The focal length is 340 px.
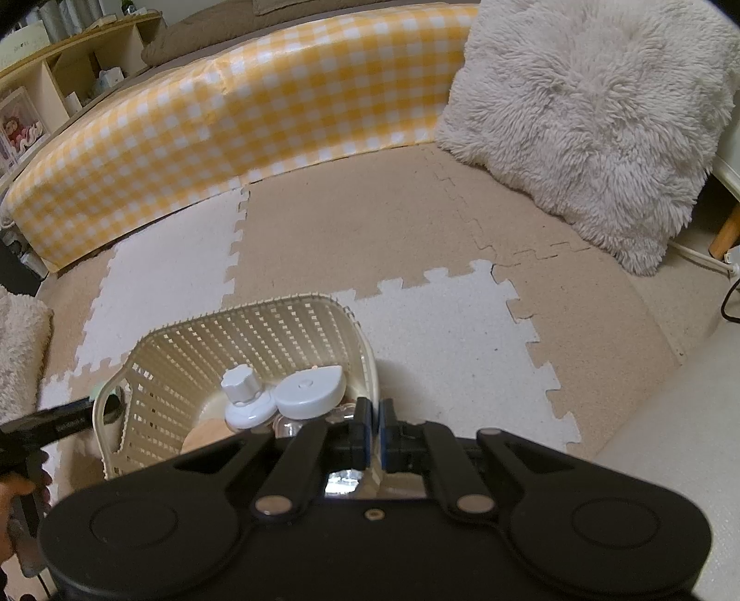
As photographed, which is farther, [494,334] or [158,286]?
[158,286]

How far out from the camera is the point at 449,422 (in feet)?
0.832

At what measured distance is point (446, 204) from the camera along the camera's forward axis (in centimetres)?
40.0

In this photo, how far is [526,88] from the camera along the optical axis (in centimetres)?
28.1

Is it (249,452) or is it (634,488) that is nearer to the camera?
(634,488)

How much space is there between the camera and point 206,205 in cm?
50.2

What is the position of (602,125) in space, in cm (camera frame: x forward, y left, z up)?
(23.7, -21.4, 18.7)

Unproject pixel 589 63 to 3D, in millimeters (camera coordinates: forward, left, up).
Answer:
(212, -204, 249)

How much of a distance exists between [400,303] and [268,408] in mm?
154

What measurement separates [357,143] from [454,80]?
18.2cm

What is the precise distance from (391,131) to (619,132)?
0.351 m

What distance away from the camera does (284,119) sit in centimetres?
42.3

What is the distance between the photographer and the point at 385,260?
36.0cm

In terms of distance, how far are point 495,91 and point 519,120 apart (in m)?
0.055

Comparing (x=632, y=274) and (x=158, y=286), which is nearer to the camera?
(x=632, y=274)

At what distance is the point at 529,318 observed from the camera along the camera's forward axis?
0.968ft

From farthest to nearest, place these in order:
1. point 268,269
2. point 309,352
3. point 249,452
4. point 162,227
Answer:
point 162,227 → point 268,269 → point 309,352 → point 249,452

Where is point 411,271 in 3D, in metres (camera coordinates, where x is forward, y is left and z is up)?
(0.346, -0.034, 0.051)

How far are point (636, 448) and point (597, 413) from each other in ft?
0.156

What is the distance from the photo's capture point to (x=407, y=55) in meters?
0.364

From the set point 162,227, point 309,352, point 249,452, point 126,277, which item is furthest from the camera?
point 162,227

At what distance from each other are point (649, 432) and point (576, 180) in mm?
254

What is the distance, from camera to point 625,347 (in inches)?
10.19
